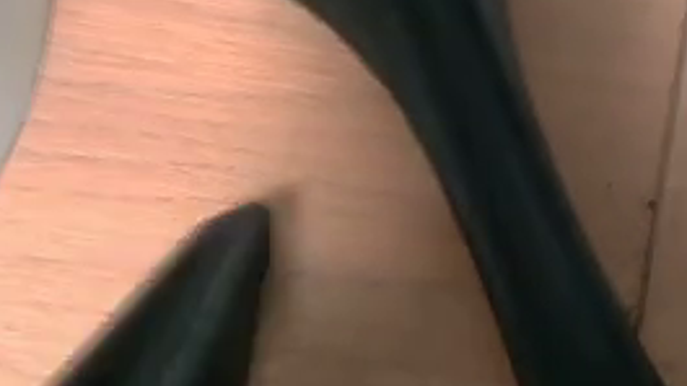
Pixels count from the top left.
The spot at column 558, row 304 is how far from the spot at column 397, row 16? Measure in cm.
Around 5.5 centimeters.

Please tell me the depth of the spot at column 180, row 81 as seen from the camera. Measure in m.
Close to 0.165 meters.

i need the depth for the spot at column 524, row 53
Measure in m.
Roughly 0.151 meters from the viewpoint.

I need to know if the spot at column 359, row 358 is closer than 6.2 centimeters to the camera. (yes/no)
No.

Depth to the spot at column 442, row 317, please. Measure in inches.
It's roughly 5.3 inches from the lens.

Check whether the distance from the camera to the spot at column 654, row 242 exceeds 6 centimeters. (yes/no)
Yes.

